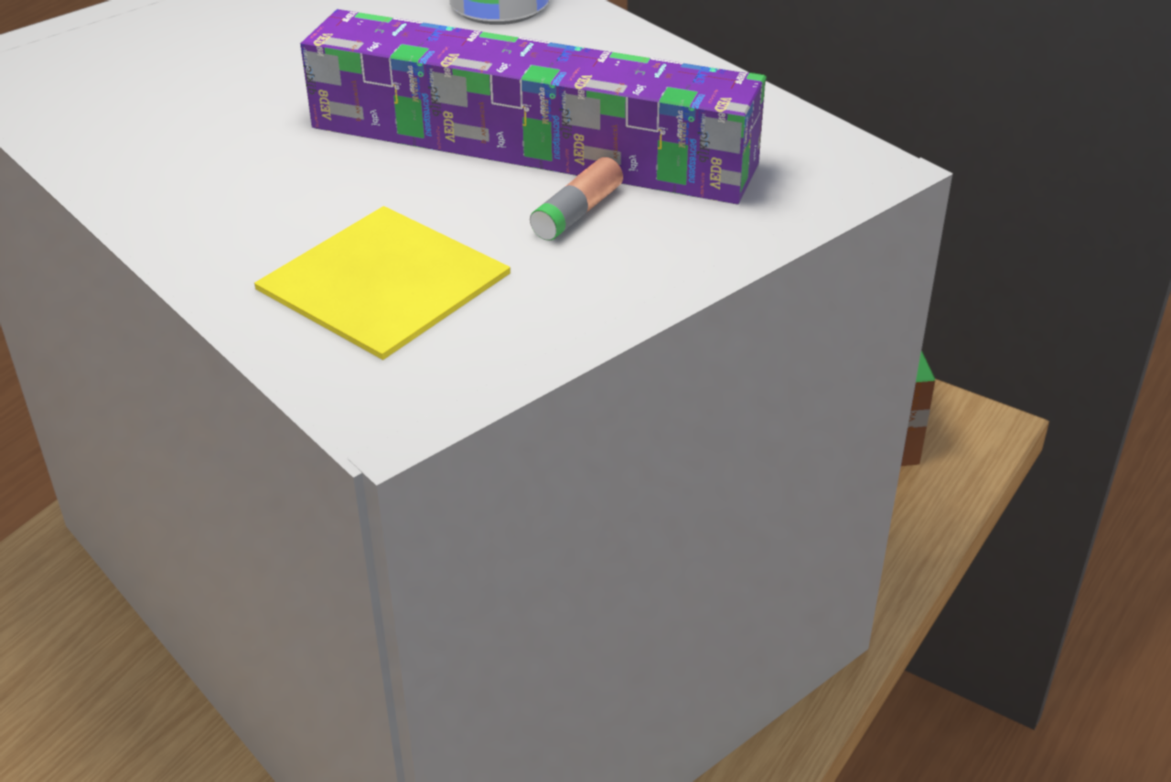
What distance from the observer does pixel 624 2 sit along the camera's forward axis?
2.979 m

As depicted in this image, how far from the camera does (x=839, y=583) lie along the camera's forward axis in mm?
784

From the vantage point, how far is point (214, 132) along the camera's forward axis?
2.243 feet

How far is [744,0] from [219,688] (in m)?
0.788

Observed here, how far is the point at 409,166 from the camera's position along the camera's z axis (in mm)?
660

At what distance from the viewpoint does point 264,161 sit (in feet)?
2.177

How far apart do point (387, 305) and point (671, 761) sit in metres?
0.312

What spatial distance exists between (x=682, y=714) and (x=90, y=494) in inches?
14.14

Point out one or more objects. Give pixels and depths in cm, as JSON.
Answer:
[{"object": "battery", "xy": [575, 199], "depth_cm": 61.5}, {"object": "box", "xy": [536, 103], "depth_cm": 63.5}]

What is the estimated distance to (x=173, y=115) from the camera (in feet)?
2.282

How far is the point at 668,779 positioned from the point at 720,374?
26.0cm

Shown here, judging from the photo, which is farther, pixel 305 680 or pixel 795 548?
pixel 795 548

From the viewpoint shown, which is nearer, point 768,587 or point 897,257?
point 897,257

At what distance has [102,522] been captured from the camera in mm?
845

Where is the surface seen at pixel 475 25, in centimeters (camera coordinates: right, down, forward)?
(-5.7, -18.9, 76.6)

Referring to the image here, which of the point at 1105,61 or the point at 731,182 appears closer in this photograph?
the point at 731,182

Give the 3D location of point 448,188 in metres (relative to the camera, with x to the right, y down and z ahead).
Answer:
(-0.060, -0.088, 0.646)

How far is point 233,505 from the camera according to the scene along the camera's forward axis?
0.629 metres
